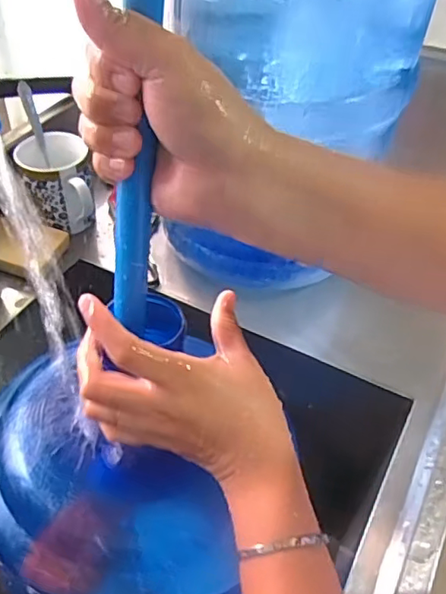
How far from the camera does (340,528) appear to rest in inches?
30.95

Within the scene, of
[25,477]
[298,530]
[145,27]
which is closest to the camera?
[145,27]

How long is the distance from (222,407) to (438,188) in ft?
0.56

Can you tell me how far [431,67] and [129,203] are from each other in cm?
102.7

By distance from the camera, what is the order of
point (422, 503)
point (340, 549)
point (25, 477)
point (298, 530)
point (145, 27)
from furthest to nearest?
1. point (340, 549)
2. point (422, 503)
3. point (25, 477)
4. point (298, 530)
5. point (145, 27)

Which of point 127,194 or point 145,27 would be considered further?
point 127,194

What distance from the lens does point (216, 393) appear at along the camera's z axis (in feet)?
1.06

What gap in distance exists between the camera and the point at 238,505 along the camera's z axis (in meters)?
0.32

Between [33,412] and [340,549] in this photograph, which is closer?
[33,412]

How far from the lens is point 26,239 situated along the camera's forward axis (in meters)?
0.30

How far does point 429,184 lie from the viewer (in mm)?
326

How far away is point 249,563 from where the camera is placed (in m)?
0.30

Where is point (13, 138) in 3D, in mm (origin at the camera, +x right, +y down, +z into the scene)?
(-262, -195, 697)

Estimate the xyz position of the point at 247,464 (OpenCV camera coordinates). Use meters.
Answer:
(0.014, 0.099, 0.323)

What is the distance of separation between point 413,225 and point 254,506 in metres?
0.18

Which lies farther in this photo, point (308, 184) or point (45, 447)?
point (45, 447)

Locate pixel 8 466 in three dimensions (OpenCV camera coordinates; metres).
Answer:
(-0.153, 0.121, 0.375)

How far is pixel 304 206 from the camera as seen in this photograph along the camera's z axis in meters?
0.29

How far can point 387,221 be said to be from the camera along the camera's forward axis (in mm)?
307

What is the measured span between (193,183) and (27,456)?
228 mm

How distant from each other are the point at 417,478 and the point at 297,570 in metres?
0.26

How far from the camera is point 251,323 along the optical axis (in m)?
0.63

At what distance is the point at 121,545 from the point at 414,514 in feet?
0.86
